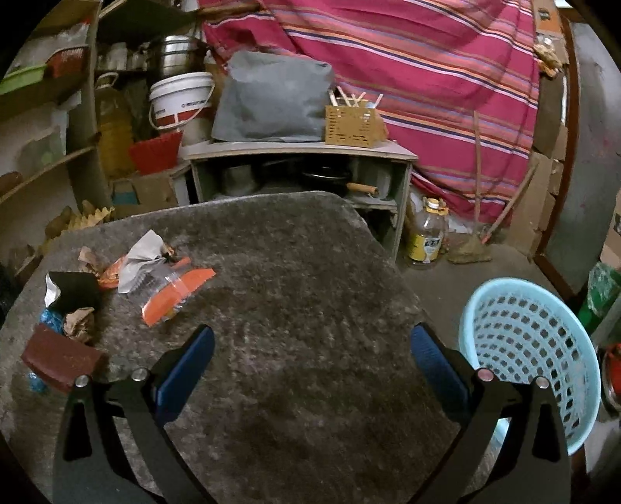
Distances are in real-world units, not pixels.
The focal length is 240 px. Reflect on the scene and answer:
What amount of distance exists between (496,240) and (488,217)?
204 mm

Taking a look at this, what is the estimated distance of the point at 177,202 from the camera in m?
0.66

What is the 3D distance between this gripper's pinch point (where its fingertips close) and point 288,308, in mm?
107

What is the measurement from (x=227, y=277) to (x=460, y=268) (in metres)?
1.19

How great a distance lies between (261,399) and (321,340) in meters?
0.07

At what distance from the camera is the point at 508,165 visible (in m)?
0.99

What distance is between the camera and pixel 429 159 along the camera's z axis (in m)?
1.03

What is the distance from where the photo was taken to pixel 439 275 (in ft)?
3.42

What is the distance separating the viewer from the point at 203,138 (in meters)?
0.89

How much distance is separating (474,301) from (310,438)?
210 millimetres

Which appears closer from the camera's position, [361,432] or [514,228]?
[361,432]

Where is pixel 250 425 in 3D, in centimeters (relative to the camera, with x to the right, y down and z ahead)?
(-4.4, 12.2, 13.6)

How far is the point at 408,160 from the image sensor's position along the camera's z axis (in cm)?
67.1

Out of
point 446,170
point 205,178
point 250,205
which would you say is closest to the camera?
point 250,205

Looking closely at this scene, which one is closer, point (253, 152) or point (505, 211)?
point (253, 152)

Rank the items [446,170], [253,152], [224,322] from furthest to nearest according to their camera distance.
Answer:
[446,170]
[253,152]
[224,322]

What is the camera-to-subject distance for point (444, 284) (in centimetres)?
98.9

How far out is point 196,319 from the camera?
0.711 ft

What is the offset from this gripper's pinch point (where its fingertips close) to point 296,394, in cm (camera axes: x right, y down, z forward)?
(-1.3, 6.9, 2.9)

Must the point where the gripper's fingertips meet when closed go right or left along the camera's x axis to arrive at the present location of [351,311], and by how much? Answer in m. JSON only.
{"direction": "right", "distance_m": 0.037}

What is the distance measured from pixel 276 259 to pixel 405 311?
16.5cm

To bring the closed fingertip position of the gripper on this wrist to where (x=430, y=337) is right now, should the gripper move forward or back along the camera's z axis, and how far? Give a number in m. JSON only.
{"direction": "back", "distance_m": 0.041}

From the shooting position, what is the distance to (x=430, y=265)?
1075 mm

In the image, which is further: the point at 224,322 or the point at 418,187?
the point at 418,187

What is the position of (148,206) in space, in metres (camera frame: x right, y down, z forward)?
(-0.560, -0.167, 0.673)

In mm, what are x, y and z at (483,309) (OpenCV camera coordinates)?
(224, 72, 248)

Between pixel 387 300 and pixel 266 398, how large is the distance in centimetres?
15.0
